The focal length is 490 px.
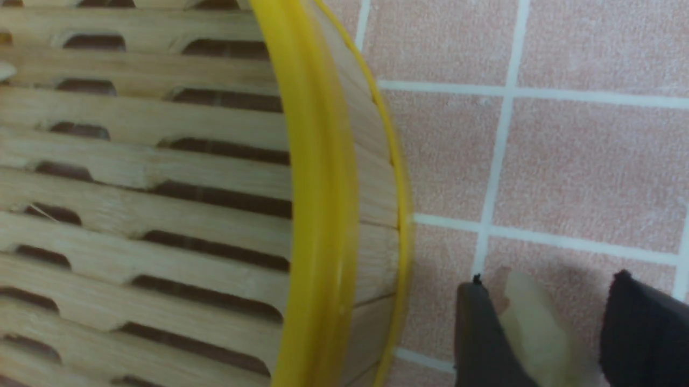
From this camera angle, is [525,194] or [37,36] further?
[37,36]

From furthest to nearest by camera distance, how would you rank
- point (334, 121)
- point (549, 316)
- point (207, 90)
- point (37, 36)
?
point (37, 36) > point (207, 90) > point (549, 316) > point (334, 121)

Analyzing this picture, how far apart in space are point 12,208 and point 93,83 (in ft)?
0.164

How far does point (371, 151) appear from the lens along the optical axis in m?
0.117

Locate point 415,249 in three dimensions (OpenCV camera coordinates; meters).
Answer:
(0.017, 0.013, 0.139)

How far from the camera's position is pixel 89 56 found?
162 millimetres

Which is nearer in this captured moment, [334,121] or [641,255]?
[334,121]

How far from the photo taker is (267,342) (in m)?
0.128

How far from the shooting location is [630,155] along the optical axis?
0.404 ft

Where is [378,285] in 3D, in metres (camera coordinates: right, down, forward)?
(0.005, 0.020, 0.115)

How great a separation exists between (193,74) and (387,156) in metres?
0.066

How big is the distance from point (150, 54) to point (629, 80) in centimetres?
13.8

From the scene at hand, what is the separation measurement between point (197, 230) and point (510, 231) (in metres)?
0.086

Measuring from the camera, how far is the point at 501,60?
0.135 meters

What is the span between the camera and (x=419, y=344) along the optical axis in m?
0.137

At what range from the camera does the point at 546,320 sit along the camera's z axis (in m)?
0.118

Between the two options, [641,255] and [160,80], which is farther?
[160,80]

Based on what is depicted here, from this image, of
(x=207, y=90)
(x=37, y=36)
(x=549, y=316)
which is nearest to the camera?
(x=549, y=316)

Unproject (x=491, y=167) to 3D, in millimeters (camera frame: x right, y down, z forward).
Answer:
(37, -10, 134)

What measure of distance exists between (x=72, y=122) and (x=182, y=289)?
6.8 centimetres

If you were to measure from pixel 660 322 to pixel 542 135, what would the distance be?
0.189 ft

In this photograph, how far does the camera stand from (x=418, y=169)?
0.141 meters

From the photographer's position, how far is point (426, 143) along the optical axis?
14.0 centimetres
